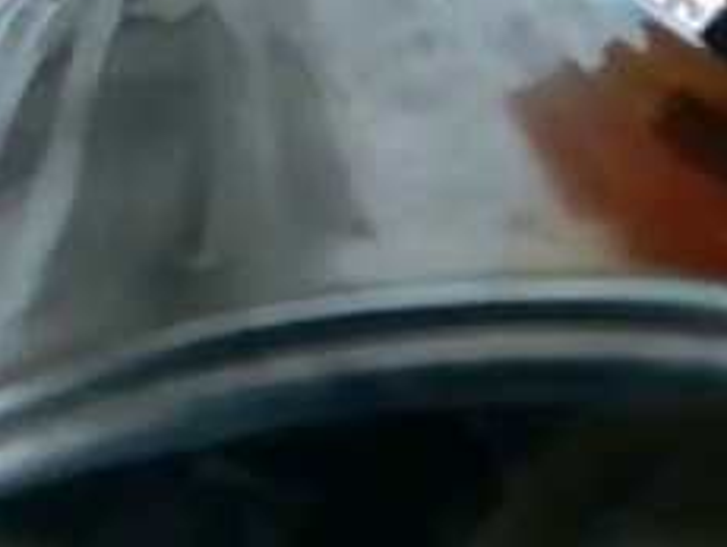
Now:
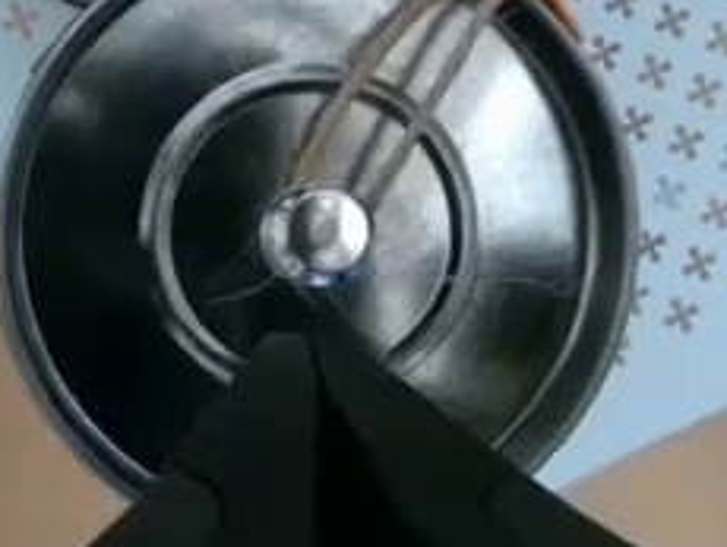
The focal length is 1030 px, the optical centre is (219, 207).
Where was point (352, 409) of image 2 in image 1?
on the gripper
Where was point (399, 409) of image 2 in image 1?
on the gripper
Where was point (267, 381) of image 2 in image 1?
on the gripper
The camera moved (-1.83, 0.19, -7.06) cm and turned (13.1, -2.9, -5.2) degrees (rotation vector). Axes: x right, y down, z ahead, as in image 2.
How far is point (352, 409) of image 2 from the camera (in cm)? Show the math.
Match in image 1: it moves with the camera, so can't triangulate
Estimated depth ≈ 8.5 cm
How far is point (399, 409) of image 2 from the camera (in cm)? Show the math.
Match in image 1: it moves with the camera, so can't triangulate
Estimated depth ≈ 8.5 cm
